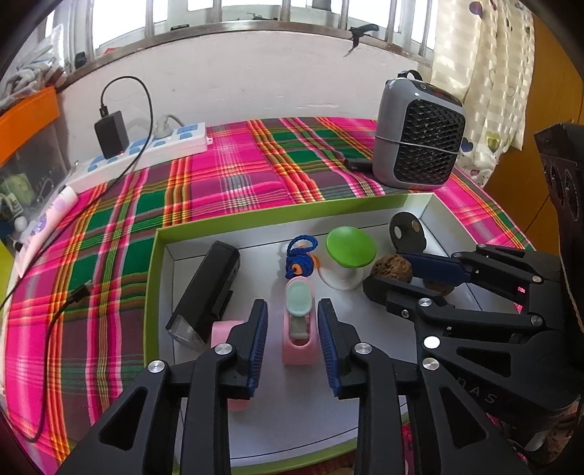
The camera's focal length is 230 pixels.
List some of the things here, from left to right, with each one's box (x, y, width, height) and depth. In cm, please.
- white power strip: [65, 123, 147, 71]; 25.8 cm
- pink tube: [211, 320, 39, 91]; 10.6 cm
- blue cord bundle: [285, 235, 33, 45]; 14.2 cm
- green suction cup hook: [319, 226, 57, 64]; 13.4 cm
- gray portable heater: [372, 70, 93, 120]; 17.3 cm

